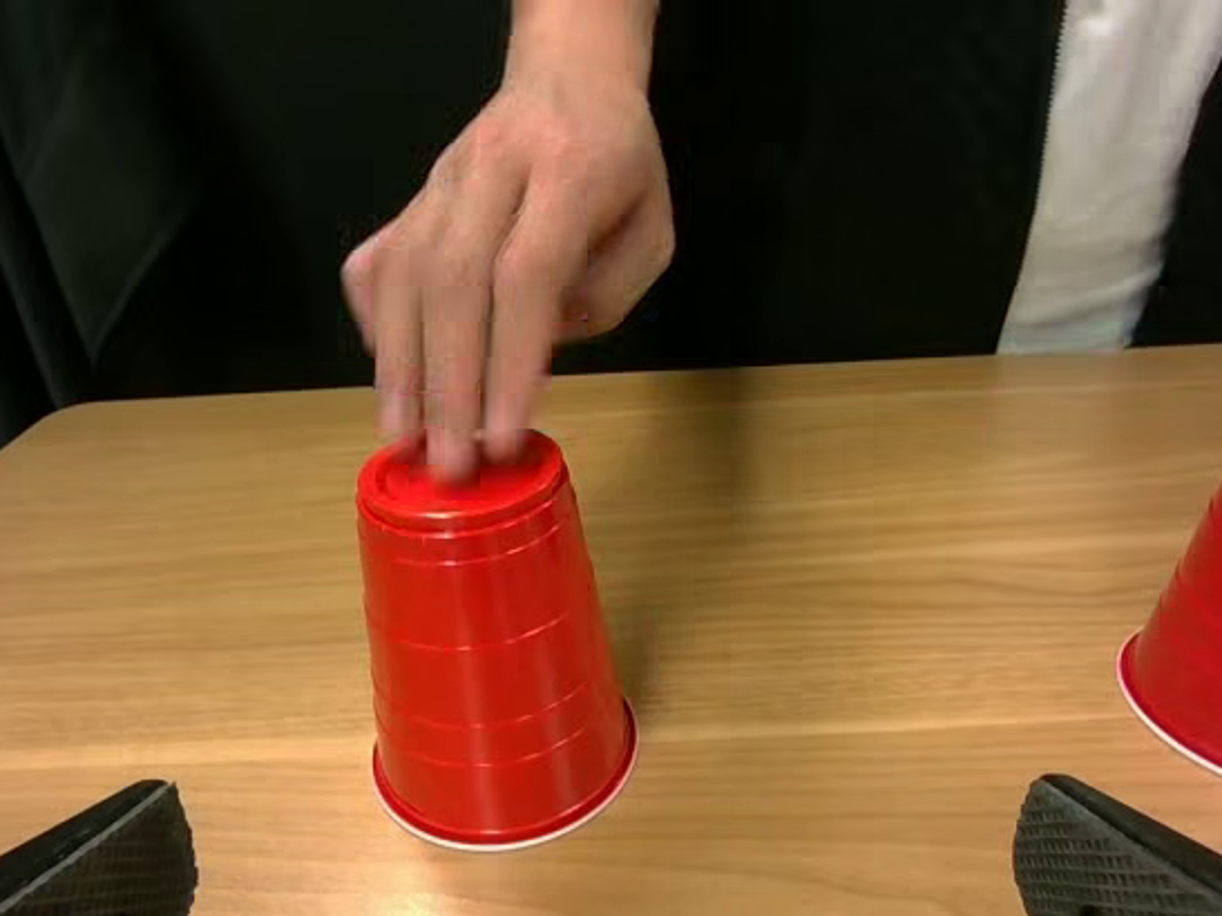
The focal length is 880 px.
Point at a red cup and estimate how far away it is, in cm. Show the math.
Pixel: (506, 727)
Endpoints: (372, 653), (604, 634)
Span in the image = √((604 − 372)² + (653 − 634)²) = 233 px
Real span ≈ 7.2 cm
Distance = focal length × real span / span in the image = 880 × 7.2 / 233 = 27.2 cm
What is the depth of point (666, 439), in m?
0.527
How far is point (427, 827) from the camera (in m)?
0.285
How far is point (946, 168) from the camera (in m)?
0.581
